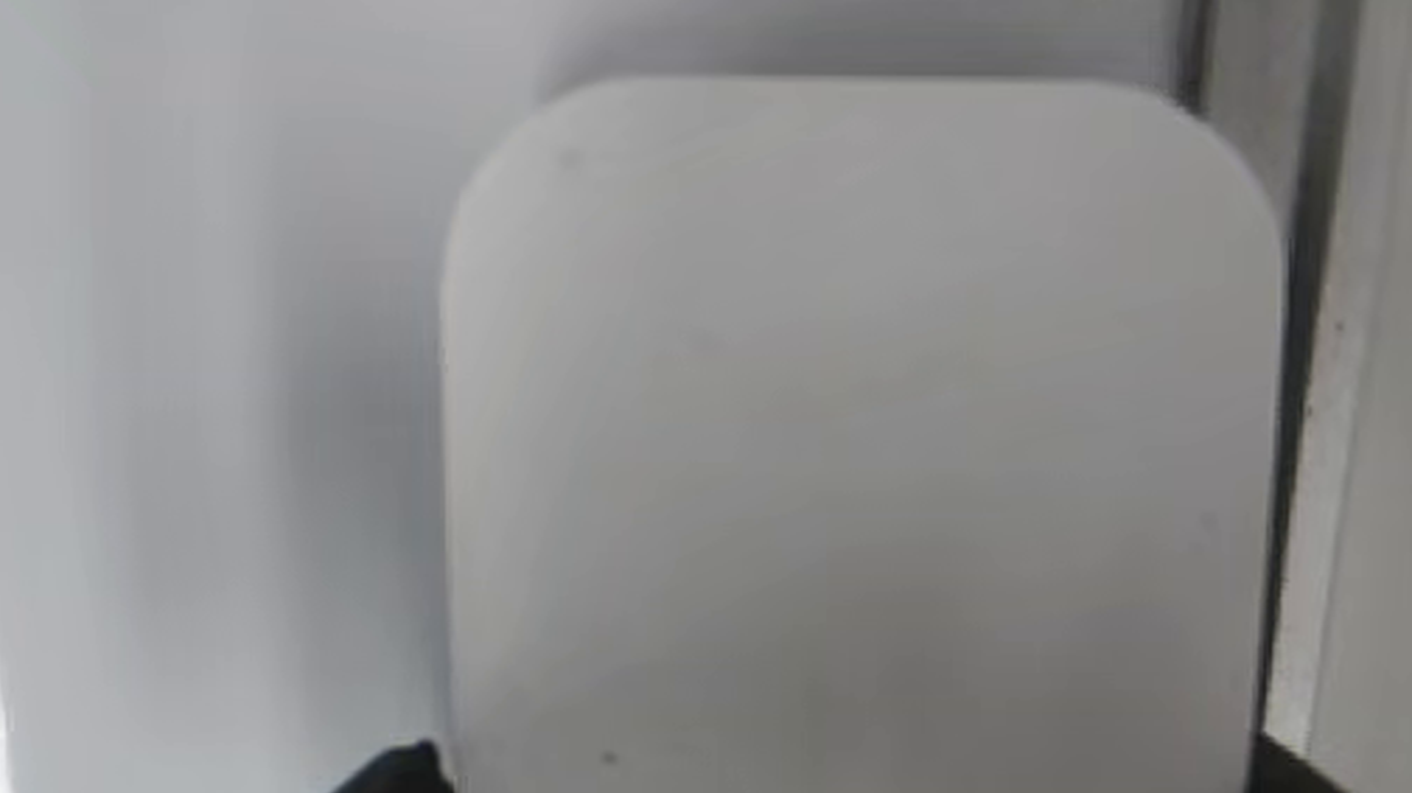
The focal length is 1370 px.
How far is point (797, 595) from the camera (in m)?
0.10
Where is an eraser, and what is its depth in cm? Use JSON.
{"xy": [841, 685], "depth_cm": 10.4}
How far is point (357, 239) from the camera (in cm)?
13.1
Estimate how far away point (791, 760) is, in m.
0.10
